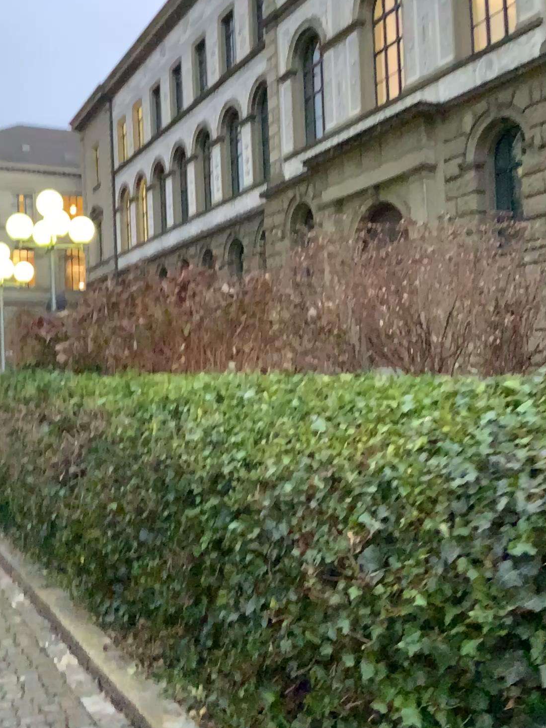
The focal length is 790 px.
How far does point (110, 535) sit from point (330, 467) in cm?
220

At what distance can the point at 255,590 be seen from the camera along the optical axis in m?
3.04

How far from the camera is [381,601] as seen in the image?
91.0 inches

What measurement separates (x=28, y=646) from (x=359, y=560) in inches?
110

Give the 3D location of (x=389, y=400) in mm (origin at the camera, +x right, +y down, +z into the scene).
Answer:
(438, 138, 2983)

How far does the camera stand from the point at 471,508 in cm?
216

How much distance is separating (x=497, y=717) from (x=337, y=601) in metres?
0.63

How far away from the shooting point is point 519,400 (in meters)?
2.47

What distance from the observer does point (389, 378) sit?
324cm

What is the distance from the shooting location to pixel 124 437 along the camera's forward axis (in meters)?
4.47

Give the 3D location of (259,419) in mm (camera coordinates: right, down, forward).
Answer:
(-61, 242, 3466)

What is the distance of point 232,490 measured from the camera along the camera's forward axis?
130 inches

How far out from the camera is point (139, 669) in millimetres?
3931

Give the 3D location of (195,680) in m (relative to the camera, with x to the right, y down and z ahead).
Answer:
(-0.33, 1.34, 3.42)

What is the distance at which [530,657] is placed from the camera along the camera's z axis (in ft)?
6.06
